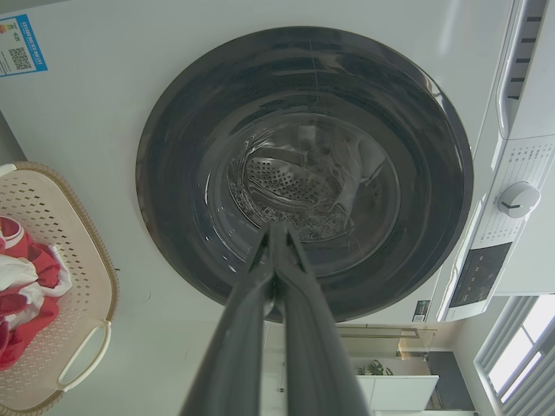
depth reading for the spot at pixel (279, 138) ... 43cm.
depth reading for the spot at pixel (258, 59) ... 33cm.
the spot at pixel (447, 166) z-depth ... 36cm.
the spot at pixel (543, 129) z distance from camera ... 37cm.
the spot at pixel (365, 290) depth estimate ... 49cm.
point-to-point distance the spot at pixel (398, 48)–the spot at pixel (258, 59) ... 16cm.
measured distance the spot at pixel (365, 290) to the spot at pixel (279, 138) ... 30cm.
